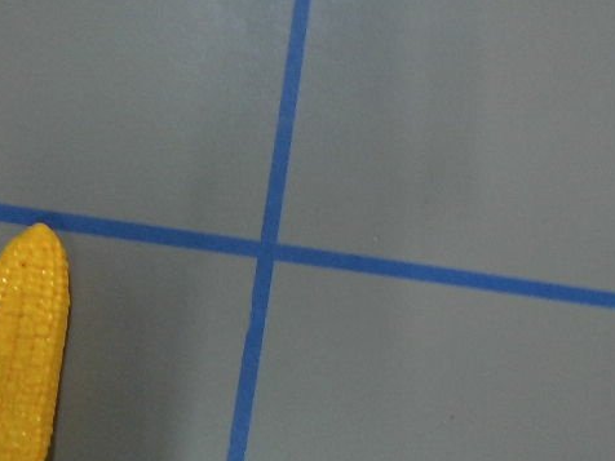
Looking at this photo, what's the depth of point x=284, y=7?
36.8cm
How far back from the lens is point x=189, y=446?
34.2cm
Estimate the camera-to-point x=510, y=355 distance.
36.2cm
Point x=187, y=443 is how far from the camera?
34.2cm
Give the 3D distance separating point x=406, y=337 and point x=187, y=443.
13.7cm
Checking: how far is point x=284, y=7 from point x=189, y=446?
26.6cm
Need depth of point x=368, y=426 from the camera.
35.1cm
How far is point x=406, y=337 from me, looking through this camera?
35.7cm
